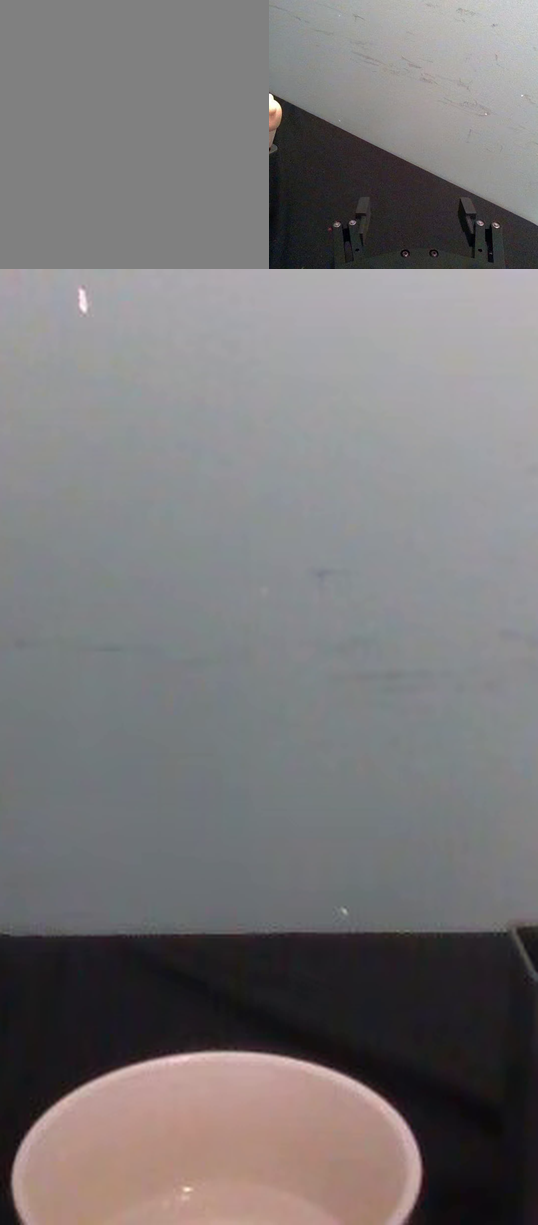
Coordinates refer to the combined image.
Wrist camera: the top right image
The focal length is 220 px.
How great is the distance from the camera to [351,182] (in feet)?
1.137

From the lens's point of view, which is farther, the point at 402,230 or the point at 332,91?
the point at 332,91

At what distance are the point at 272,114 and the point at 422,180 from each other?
1.019ft

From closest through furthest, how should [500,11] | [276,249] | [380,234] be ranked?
[276,249]
[380,234]
[500,11]

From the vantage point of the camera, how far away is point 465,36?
0.349 metres

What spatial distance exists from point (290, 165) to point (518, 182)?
1.300ft

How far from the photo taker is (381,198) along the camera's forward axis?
339mm

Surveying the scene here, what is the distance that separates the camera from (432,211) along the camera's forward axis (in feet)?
1.162

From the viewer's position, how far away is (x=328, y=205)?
298mm

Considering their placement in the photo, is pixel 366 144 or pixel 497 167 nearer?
pixel 497 167

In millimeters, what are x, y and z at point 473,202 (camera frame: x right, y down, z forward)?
(128, 126, 402)

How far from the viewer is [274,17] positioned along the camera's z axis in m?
0.437

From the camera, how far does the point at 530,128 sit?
368 millimetres

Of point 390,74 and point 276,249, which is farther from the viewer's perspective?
point 390,74

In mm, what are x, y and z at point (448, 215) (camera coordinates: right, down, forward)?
(73, 132, 358)

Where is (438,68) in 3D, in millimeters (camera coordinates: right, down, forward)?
(59, -114, 379)

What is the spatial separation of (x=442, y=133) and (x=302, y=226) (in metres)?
0.272

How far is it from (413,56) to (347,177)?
234 mm

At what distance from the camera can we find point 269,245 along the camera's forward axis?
23.4 centimetres

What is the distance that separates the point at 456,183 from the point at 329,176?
0.248 metres

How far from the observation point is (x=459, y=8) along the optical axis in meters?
0.338

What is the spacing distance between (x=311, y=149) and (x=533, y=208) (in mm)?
426

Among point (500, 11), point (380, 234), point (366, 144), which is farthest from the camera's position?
point (366, 144)
